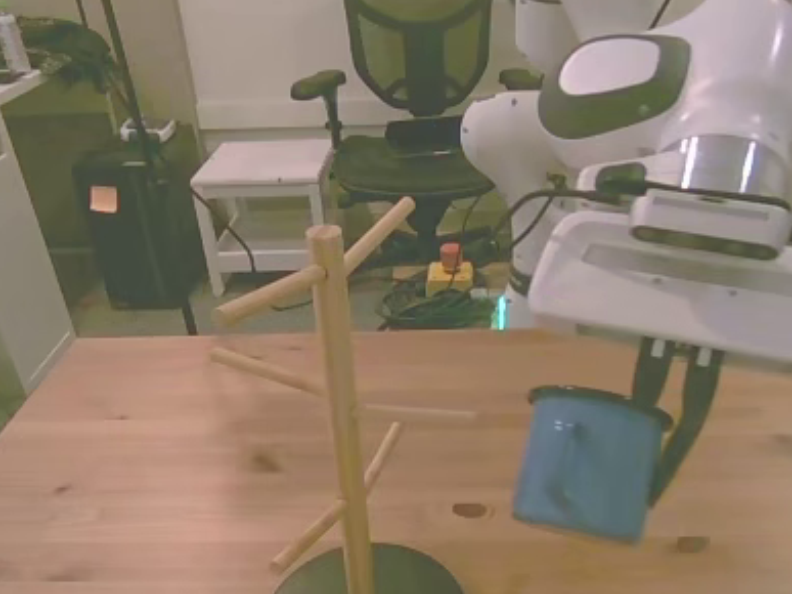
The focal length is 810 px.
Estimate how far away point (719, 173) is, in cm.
48.5
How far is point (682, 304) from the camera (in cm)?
49.1
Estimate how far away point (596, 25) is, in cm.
69.5
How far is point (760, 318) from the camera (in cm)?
47.7
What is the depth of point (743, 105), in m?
0.500
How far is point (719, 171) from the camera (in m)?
0.485
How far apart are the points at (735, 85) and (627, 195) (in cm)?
9.5
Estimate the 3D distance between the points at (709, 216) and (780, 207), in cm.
4.4
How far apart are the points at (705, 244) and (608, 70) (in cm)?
13.9
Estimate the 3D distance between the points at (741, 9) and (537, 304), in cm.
23.4
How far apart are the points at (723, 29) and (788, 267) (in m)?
0.166
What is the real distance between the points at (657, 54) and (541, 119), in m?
0.089
